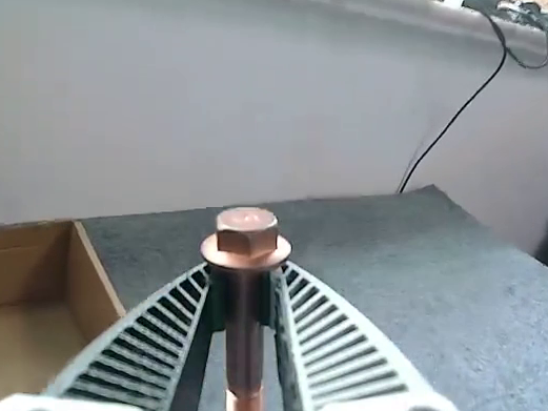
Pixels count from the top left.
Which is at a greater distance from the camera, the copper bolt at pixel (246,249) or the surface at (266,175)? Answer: the surface at (266,175)
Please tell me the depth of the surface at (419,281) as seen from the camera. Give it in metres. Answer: 0.507 m
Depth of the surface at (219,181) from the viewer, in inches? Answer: 20.1 in
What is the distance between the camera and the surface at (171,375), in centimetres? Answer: 8.4 cm
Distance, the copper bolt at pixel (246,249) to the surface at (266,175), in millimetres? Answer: 440 mm
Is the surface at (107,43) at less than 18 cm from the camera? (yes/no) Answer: no
